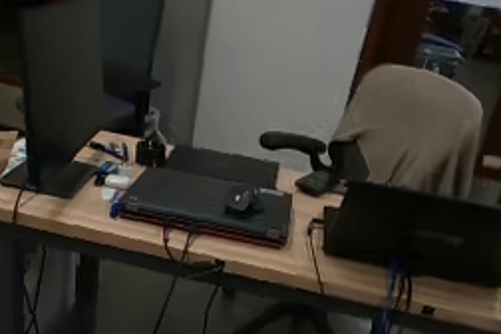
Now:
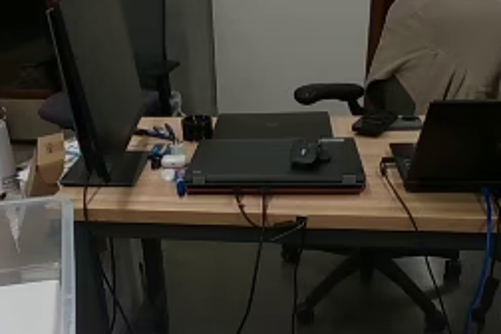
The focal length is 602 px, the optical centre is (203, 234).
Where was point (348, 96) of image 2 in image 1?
[311, 150]
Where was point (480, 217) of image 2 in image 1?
[382, 292]
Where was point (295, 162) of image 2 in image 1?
[228, 206]
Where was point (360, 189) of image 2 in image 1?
[281, 245]
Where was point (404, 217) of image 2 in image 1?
[314, 279]
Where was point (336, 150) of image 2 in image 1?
[271, 202]
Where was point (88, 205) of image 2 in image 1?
[19, 209]
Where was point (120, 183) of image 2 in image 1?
[58, 193]
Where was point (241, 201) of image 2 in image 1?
[167, 234]
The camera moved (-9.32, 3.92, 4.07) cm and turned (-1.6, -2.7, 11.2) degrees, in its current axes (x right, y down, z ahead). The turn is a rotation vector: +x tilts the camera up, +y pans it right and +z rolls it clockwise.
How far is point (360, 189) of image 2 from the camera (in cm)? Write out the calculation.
Same point in image 1: (281, 245)
Lens distortion: small
With the camera's turn undone = (281, 245) rotated by (1.6, 2.7, -11.2) degrees = (309, 210)
Shift in x = 309 - 360 = -51 px
Pixels from centre = 309 - 203 = 106 px
Depth = (focal length × move right - pixels from centre × move ahead) / shift = (602 × (-9.32) - 106 × 4.07) / (-51) = (-5610.64 - 431.42) / (-51) = -6042.06 / (-51) = 118.5 cm
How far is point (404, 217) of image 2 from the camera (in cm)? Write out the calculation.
Same point in image 1: (314, 279)
Lens distortion: small
With the camera's turn undone = (314, 279) rotated by (1.6, 2.7, -11.2) degrees = (348, 237)
Shift in x = 348 - 404 = -56 px
Pixels from centre = 348 - 203 = 145 px
Depth = (focal length × move right - pixels from centre × move ahead) / shift = (602 × (-9.32) - 145 × 4.07) / (-56) = (-5610.64 - 590.15) / (-56) = -6200.79 / (-56) = 110.7 cm
